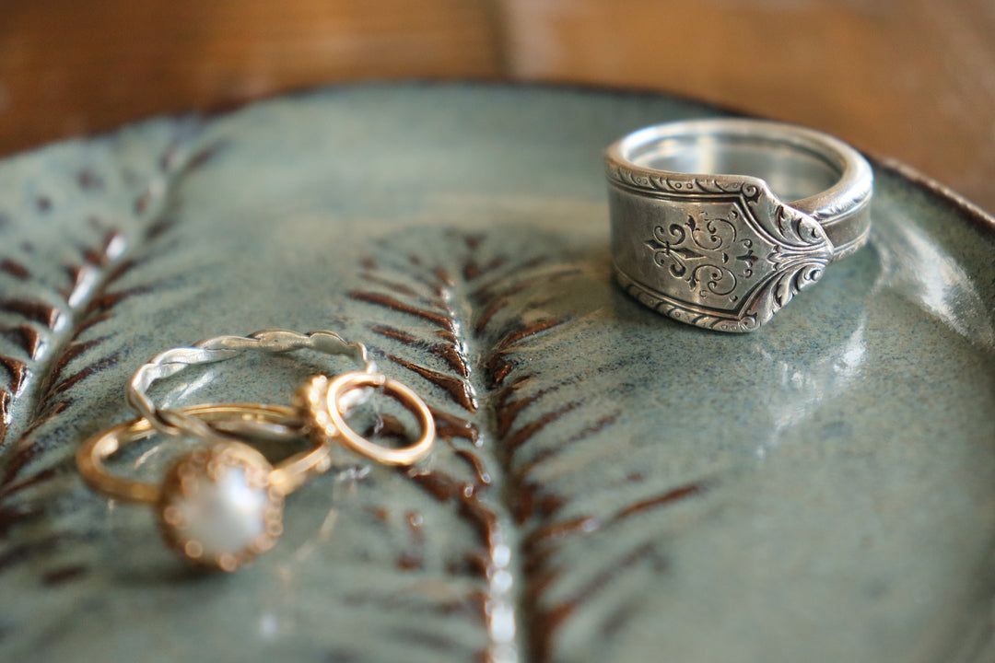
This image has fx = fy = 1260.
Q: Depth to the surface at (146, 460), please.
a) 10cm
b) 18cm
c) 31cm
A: a)
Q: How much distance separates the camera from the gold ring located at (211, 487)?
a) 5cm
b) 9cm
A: b)
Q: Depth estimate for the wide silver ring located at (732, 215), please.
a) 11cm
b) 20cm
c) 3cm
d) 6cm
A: a)
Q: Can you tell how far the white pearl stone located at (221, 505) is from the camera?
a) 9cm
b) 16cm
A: a)
